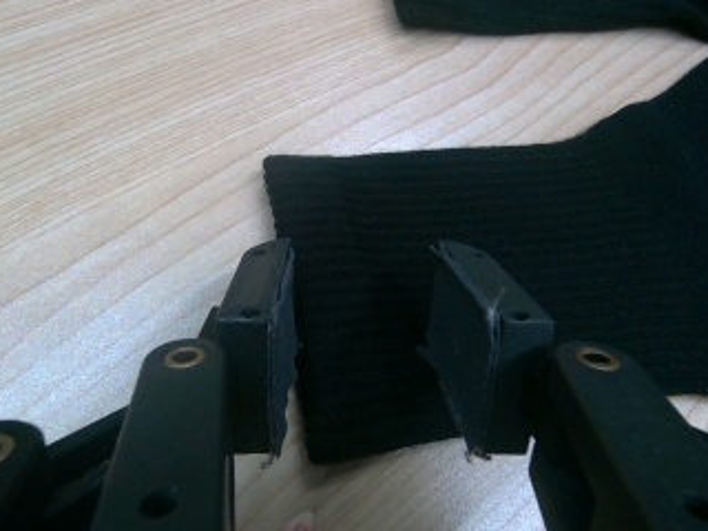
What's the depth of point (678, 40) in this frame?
About 0.175 m.
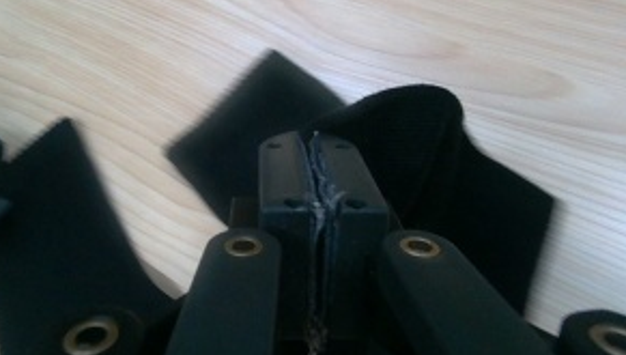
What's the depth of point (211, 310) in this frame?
About 0.060 m.
